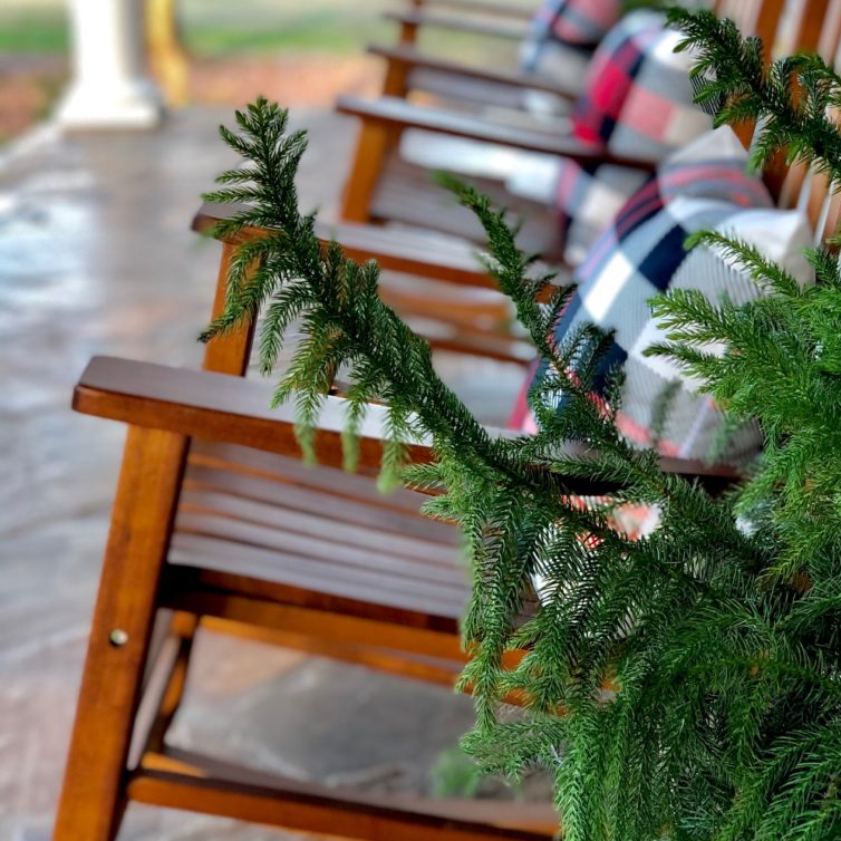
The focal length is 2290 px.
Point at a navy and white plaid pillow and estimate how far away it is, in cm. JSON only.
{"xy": [676, 266], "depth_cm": 231.1}
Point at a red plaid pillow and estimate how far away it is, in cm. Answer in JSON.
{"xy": [628, 119], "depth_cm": 319.7}
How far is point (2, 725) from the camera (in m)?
2.740
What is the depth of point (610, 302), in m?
2.336
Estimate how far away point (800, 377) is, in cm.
181.0
